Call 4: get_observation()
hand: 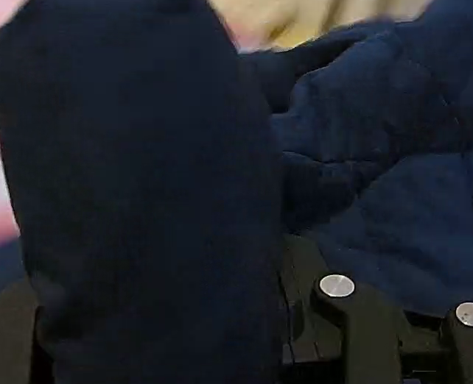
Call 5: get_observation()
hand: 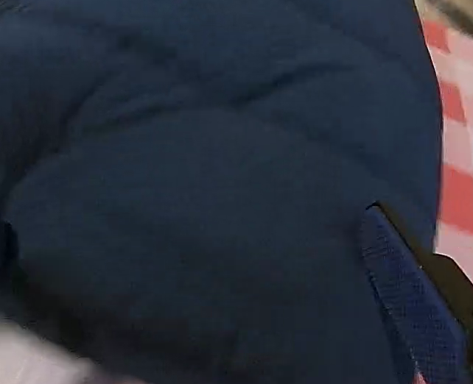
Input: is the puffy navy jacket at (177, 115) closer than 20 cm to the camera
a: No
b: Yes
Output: b
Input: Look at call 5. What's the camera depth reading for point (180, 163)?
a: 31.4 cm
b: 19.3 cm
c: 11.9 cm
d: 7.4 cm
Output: c
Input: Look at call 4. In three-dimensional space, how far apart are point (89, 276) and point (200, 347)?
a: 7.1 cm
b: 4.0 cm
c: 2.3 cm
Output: c
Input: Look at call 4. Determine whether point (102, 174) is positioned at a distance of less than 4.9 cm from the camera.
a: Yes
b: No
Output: b
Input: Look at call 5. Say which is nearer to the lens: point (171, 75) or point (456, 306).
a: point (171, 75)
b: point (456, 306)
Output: b
